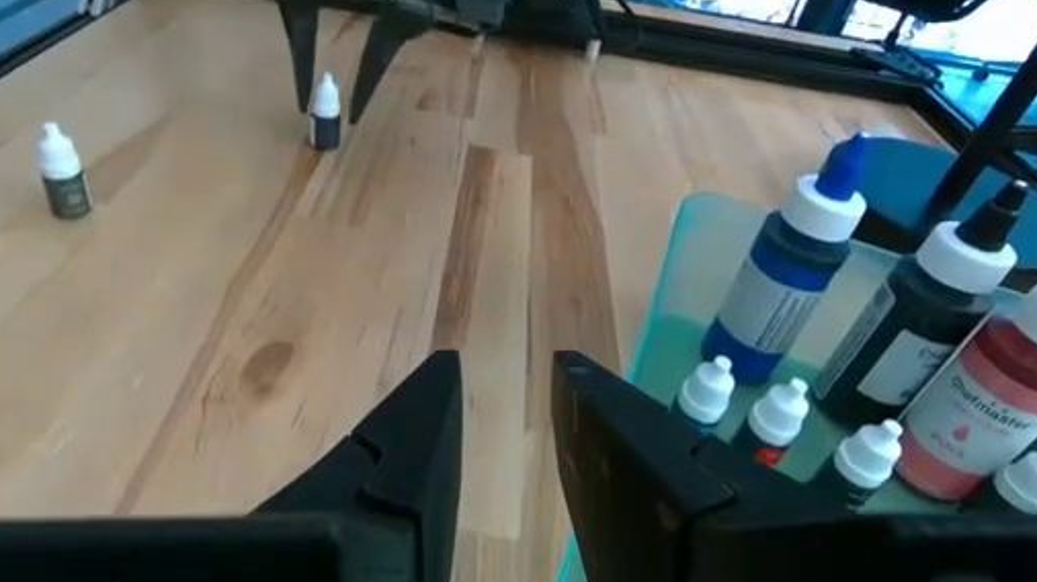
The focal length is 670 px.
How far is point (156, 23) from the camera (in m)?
0.549
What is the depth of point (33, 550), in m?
0.036
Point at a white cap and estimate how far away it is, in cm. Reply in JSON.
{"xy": [710, 386], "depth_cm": 25.0}
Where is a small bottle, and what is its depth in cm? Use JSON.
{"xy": [58, 158], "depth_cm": 32.1}
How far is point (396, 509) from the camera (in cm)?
6.0
